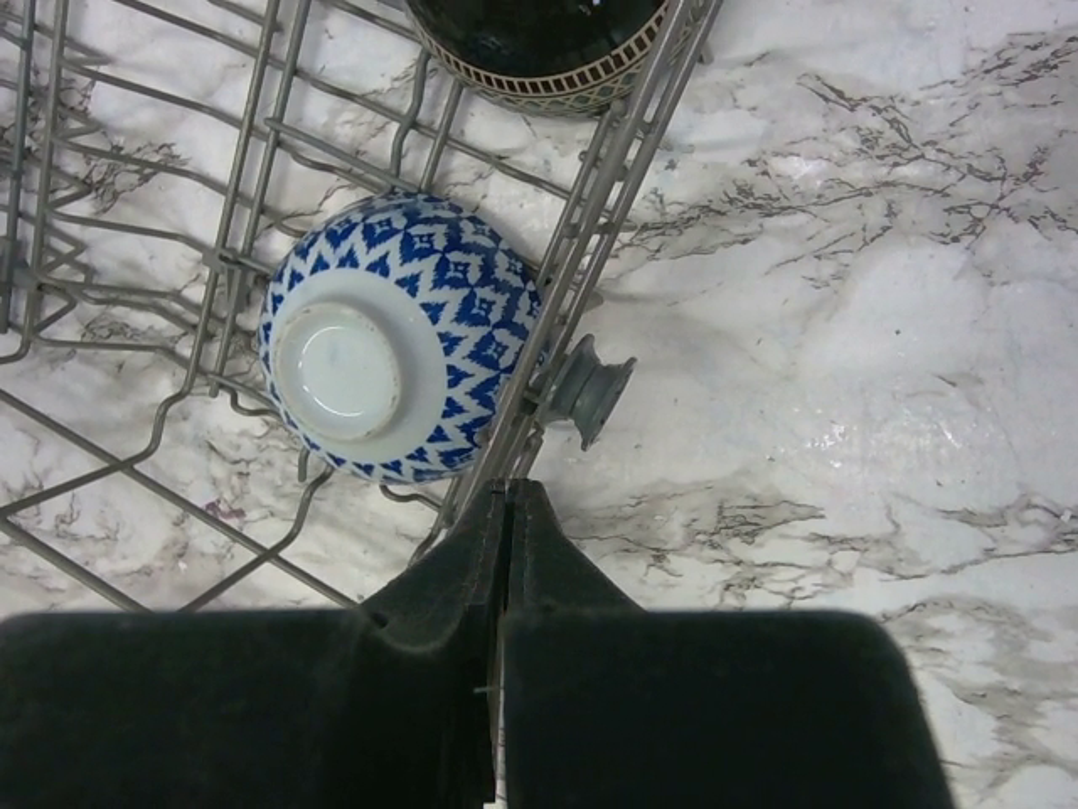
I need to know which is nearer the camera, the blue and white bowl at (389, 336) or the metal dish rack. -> The blue and white bowl.
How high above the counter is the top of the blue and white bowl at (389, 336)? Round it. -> About 7 cm.
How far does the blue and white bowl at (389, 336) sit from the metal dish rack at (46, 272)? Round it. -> About 24 cm.
